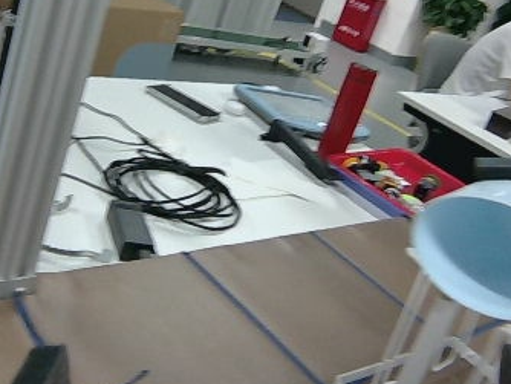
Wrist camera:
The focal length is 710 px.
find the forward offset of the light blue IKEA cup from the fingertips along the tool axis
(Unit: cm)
roughly 26.2 cm
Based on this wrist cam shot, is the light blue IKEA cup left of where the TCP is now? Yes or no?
no
